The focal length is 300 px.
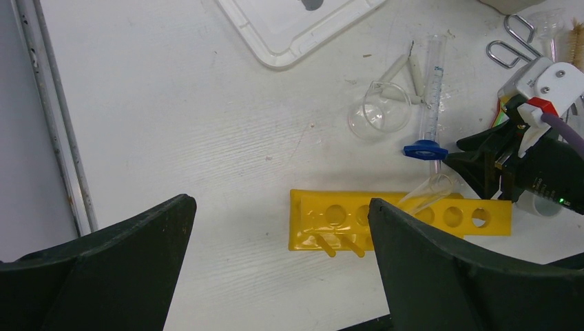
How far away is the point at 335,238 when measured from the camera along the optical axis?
31.9 cm

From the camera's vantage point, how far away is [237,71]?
15.34 inches

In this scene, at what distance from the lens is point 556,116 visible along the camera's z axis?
240 millimetres

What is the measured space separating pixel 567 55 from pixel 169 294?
22.51 inches

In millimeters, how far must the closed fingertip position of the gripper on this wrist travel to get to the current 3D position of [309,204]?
157

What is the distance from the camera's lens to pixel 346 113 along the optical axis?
1.314 ft

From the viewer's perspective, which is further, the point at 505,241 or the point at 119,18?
the point at 505,241

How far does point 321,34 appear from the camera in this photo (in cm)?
39.6

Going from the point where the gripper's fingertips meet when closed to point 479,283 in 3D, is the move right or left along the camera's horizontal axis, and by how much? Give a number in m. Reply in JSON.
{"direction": "right", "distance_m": 0.045}

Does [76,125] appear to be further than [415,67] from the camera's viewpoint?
No

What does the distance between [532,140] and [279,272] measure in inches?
12.28

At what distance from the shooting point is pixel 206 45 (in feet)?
1.27

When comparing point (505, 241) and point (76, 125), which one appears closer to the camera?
point (76, 125)

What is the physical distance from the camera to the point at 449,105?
0.41m

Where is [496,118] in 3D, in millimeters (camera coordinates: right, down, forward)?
(289, -71, 414)

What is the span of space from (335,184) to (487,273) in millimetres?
337

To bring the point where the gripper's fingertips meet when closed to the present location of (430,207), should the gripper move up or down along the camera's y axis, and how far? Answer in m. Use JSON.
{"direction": "down", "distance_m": 0.023}

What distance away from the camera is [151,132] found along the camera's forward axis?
1.238 ft

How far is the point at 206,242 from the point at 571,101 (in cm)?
39.4

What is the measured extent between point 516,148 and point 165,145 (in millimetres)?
391

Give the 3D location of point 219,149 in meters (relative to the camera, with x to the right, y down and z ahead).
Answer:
(-0.091, -0.026, 0.384)

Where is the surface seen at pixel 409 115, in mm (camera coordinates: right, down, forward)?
(164, -74, 408)

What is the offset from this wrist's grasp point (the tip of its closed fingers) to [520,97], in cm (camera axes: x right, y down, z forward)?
(19.8, -7.7, 9.7)

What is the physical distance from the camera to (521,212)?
0.42m

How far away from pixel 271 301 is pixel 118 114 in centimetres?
30.9
